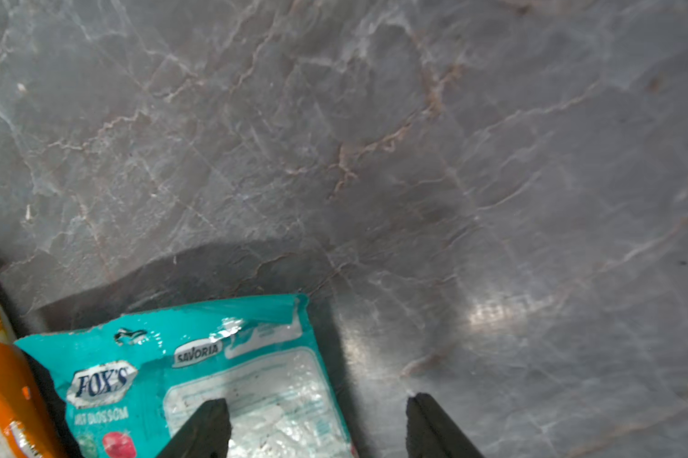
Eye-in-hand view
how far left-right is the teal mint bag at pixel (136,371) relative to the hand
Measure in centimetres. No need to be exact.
Left: 7 centimetres.

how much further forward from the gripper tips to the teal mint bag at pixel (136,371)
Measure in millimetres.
Approx. 23 millimetres.

